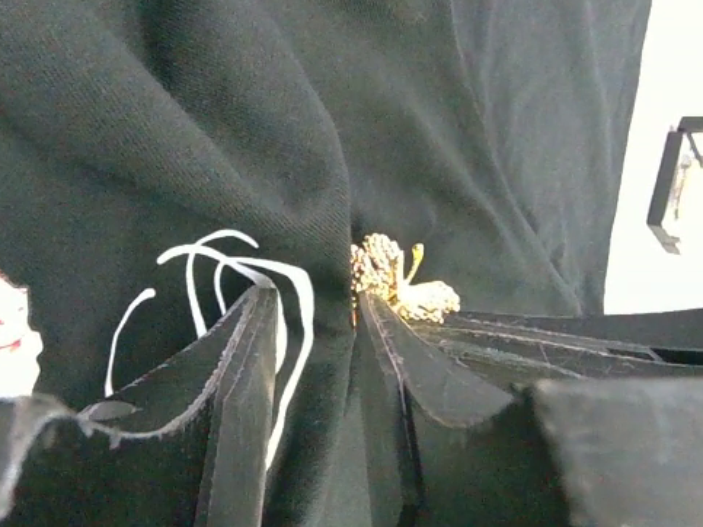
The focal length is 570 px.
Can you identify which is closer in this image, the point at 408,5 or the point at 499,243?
the point at 408,5

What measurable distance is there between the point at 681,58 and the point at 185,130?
1.319 feet

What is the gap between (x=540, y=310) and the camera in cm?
26.4

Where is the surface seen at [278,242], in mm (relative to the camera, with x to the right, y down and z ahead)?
(-17, -5, 136)

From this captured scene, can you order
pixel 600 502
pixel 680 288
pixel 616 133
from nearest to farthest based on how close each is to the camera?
pixel 600 502 < pixel 616 133 < pixel 680 288

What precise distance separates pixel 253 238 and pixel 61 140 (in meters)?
0.05

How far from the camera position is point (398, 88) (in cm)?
17.3

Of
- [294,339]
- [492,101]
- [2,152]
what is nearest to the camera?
[2,152]

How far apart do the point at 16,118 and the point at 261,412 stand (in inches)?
2.92

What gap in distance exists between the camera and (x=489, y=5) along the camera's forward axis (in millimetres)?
205

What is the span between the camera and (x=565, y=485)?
0.04 m

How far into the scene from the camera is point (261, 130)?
0.417 feet

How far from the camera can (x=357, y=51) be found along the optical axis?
15.7cm

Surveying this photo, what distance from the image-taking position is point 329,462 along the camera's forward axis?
166mm

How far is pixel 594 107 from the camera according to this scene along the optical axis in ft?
0.94

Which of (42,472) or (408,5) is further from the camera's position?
(408,5)

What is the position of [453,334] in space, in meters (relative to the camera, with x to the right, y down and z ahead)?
(0.027, 0.019, 0.154)

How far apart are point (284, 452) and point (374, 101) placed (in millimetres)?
102

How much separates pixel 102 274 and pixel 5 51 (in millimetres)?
43

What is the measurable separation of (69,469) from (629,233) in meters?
0.38

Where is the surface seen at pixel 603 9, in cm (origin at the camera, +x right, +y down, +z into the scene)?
(12.3, -12.5, 27.7)

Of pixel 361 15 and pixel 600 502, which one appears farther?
pixel 361 15

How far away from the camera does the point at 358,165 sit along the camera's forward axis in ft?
0.55
